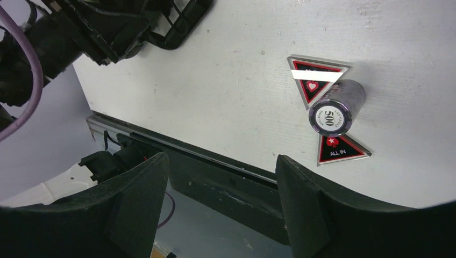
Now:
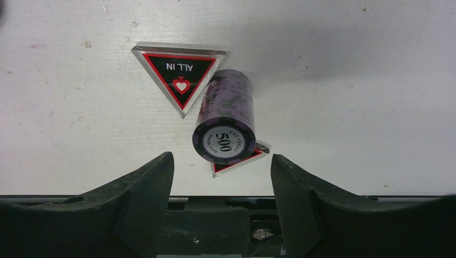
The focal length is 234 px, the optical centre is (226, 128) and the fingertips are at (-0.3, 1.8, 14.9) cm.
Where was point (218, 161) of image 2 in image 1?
[322, 132]
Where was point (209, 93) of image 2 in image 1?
[329, 90]
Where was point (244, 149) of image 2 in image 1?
[342, 126]
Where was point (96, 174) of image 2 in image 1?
[236, 141]
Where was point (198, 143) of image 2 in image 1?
[312, 115]
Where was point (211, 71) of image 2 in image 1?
[335, 78]
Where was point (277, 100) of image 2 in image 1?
[386, 111]
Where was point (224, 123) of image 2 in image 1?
[332, 103]
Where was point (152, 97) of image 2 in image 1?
[290, 92]
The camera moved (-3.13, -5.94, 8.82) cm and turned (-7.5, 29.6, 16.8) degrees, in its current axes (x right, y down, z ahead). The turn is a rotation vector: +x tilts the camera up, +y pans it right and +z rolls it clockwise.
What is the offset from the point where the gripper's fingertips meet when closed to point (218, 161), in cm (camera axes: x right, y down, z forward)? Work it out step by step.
In image 1: (322, 132)
Lens distortion: small
Corrected for the turn = (322, 132) rotated by (7.5, -29.6, -16.8) degrees = (191, 93)
Parallax in y = 93 - 161 = -68 px
Pixels from centre = 93 - 128 = -35 px
Depth = (focal length × move down - pixels from centre × move ahead) / parallax = (234 × (-5.94) - (-35) × 8.82) / (-68) = (-1389.96 - (-308.7)) / (-68) = -1081.26 / (-68) = 15.9 cm
Right of the camera = (x - centre x) × depth / focal length = (218 - 226) × 15.9 / 234 = -0.5 cm
Down from the camera = (y - centre y) × depth / focal length = (161 - 128) × 15.9 / 234 = 2.2 cm
Offset = (right, down, depth) - fingertips = (-0.5, 2.2, 15.9) - (-0.3, 1.8, 14.9) = (-0.2, 0.4, 1.0) cm
Between the fingers? maybe
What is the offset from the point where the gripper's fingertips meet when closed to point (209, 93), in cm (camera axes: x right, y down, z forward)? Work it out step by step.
In image 1: (329, 90)
Lens distortion: small
Corrected for the turn = (329, 90) rotated by (7.5, -29.6, -16.8) degrees = (186, 51)
Parallax in y = 51 - 93 = -42 px
Pixels from centre = 51 - 128 = -77 px
Depth = (focal length × move down - pixels from centre × move ahead) / parallax = (234 × (-5.94) - (-77) × 8.82) / (-42) = (-1389.96 - (-679.14)) / (-42) = -710.82 / (-42) = 16.9 cm
Right of the camera = (x - centre x) × depth / focal length = (209 - 226) × 16.9 / 234 = -1.2 cm
Down from the camera = (y - centre y) × depth / focal length = (93 - 128) × 16.9 / 234 = -2.5 cm
Offset = (right, down, depth) - fingertips = (-1.2, -2.5, 16.9) - (-0.3, 1.8, 14.9) = (-0.9, -4.3, 2.0) cm
Between the fingers? no
